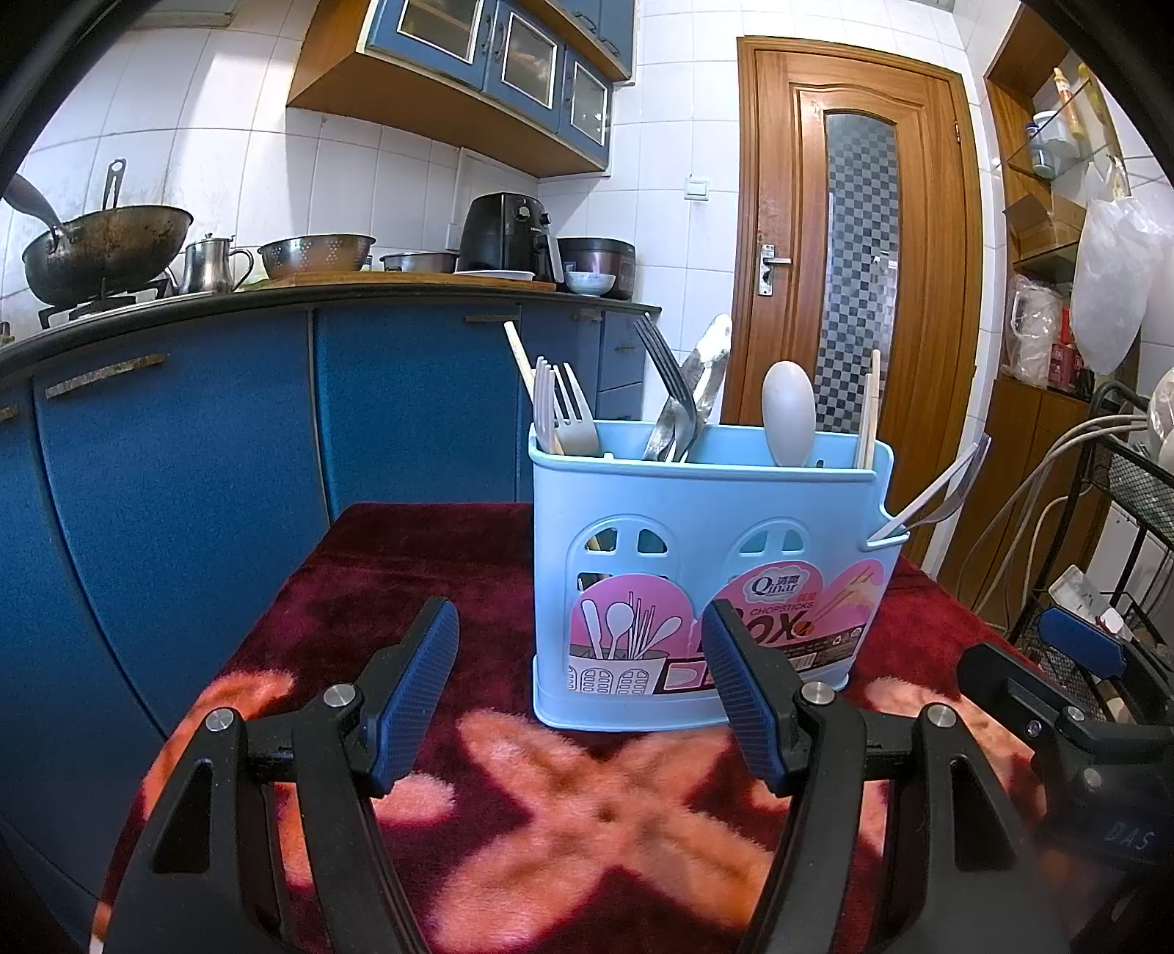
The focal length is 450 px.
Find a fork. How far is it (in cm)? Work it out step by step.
Pixel: (654, 343)
Edge pixels: (654, 324), (687, 451)
Apparent size = √((687 − 654)² + (451 − 324)²) = 131 px
Actual size ≈ 5.8 cm
Depth = focal length × actual size ÷ apparent size = 450 × 5.8 ÷ 131 = 19.9 cm
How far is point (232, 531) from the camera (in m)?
0.428
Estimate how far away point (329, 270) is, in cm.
58.2
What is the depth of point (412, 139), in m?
0.948
